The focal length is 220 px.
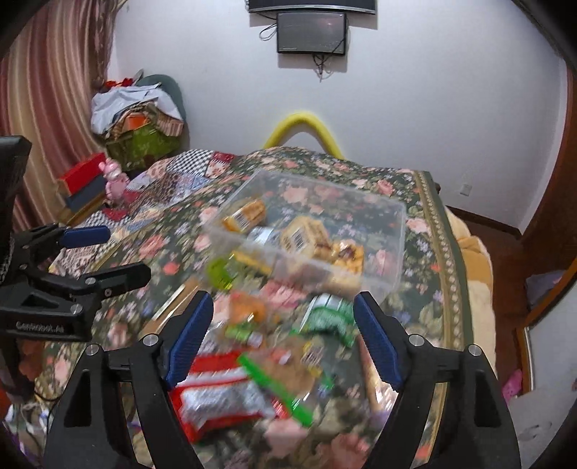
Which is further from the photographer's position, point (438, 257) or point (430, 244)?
point (430, 244)

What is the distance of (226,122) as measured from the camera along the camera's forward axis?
139.8 centimetres

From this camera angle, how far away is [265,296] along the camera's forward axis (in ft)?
0.955

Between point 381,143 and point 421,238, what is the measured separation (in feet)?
3.723

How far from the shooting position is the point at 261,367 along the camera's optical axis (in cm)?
15.5

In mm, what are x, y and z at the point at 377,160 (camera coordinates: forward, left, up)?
(1328, -632, 523)

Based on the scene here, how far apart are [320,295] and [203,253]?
198 millimetres

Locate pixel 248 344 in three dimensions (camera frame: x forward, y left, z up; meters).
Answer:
(0.201, 0.033, -0.103)

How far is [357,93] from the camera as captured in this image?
1065 mm

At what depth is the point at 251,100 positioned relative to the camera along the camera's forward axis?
4.109 feet

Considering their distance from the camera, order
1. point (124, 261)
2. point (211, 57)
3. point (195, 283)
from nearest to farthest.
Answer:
point (195, 283)
point (124, 261)
point (211, 57)

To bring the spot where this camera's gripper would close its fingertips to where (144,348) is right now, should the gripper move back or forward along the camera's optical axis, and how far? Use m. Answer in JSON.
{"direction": "back", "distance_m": 0.065}

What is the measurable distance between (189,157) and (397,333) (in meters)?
1.045

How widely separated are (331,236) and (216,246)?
0.183 m

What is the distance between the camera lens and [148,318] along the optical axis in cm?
26.6

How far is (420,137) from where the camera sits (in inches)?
43.95

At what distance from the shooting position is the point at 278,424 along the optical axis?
165 millimetres

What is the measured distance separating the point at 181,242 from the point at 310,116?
122.2cm

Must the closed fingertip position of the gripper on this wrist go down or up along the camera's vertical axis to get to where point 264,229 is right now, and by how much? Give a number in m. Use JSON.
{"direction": "up", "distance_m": 0.052}

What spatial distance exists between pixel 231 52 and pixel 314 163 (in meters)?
1.118

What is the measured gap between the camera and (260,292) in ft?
0.975

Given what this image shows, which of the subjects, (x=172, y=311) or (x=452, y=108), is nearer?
(x=172, y=311)

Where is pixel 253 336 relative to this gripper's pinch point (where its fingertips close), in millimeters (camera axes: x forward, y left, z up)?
(74, 29, -58)

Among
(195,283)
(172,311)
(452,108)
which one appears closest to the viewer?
(172,311)

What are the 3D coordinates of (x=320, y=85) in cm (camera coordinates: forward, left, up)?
(109.3, -22.9, 91.8)

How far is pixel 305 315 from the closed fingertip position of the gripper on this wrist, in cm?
14.3

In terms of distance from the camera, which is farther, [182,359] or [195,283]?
[195,283]
